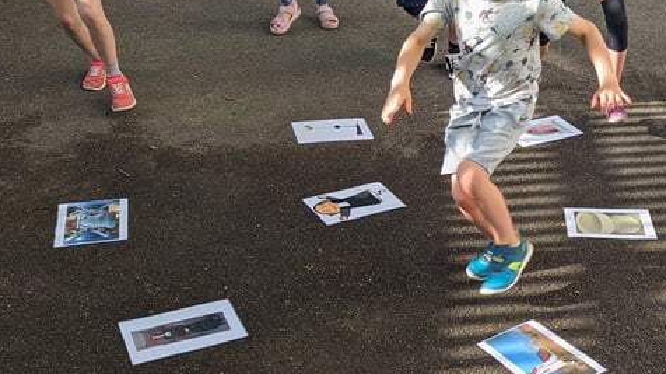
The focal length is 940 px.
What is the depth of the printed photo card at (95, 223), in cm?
448.8
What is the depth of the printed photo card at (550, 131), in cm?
521.1
